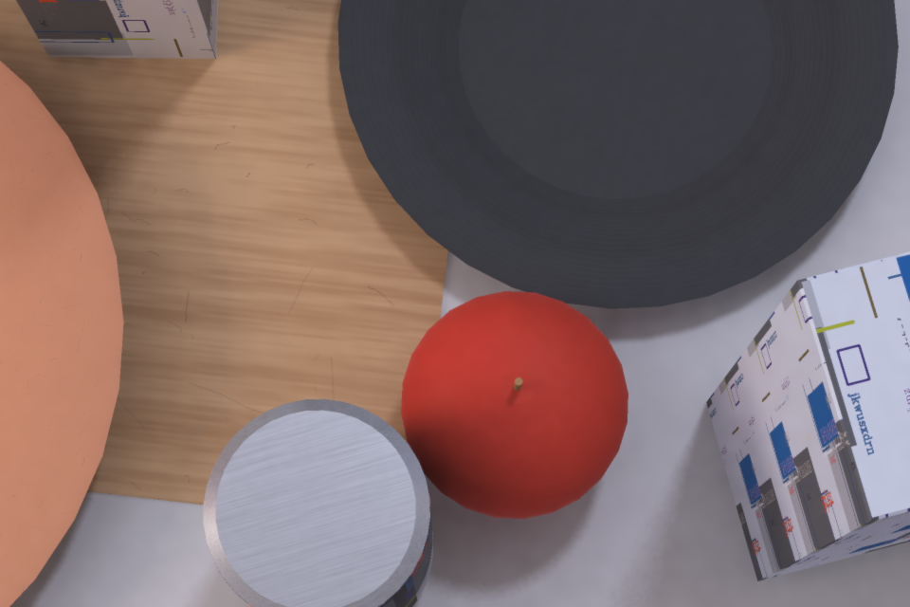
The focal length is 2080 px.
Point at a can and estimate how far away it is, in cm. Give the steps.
Pixel: (319, 510)
Edge pixels: (204, 503), (429, 503)
Apparent span = 429 − 204 = 225 px
Physical span ≈ 6.5 cm
Depth = focal length × physical span ÷ apparent span = 2080 × 6.5 ÷ 225 = 60.1 cm
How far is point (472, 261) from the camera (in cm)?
72.3
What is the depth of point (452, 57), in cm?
75.2
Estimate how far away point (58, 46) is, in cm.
74.4
